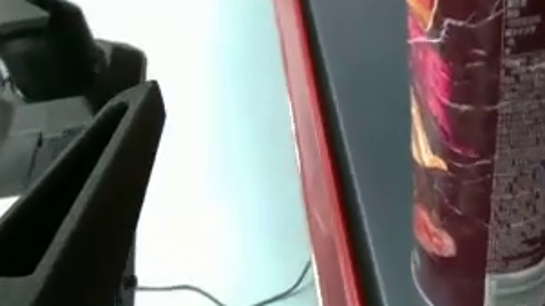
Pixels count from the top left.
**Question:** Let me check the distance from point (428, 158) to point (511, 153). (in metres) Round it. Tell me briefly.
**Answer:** Straight-line distance, point (428, 158) to point (511, 153): 0.03 m.

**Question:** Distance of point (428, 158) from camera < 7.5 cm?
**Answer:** No.

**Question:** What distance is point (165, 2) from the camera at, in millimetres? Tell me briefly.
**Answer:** Looking through the camera, point (165, 2) is about 2510 mm away.

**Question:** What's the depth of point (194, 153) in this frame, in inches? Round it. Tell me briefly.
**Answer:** The z-distance from the camera to point (194, 153) is 71 in.

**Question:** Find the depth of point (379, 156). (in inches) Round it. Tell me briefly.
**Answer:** The camera is separated from point (379, 156) by 13 in.

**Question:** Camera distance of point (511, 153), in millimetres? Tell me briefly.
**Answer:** Point (511, 153) has a depth from the camera of 159 mm.

